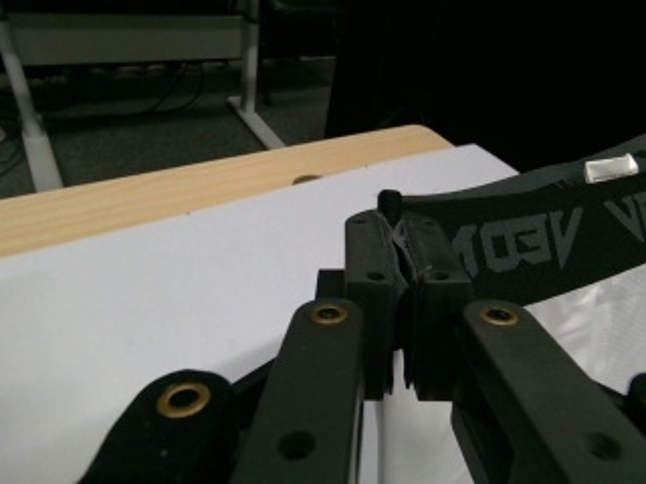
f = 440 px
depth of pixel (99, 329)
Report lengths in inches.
11.8
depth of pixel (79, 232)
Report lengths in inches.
15.4
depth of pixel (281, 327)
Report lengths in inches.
12.5
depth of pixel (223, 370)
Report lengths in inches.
11.3
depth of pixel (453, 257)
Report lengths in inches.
3.6
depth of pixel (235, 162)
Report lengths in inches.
19.9
